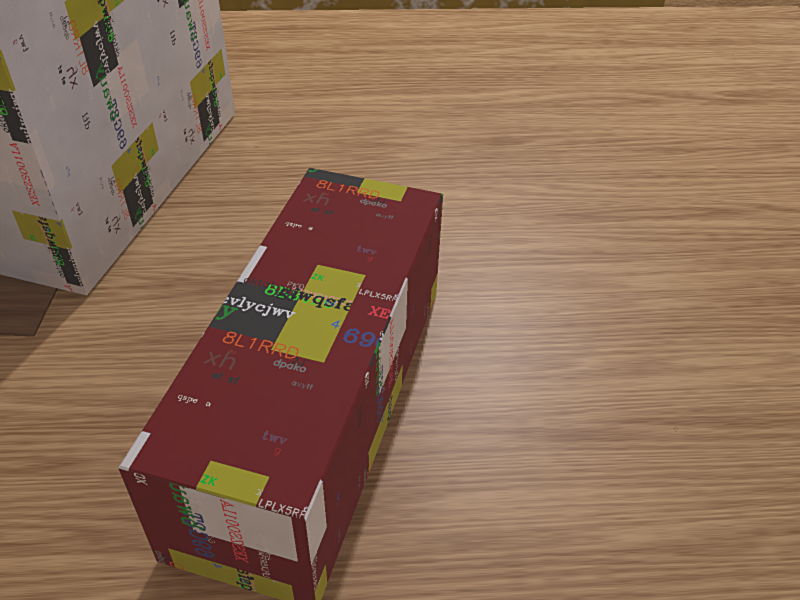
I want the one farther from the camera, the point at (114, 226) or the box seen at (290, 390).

point at (114, 226)

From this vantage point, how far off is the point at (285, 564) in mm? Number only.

309

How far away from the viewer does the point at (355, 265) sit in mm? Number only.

370

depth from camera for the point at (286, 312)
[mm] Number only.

348

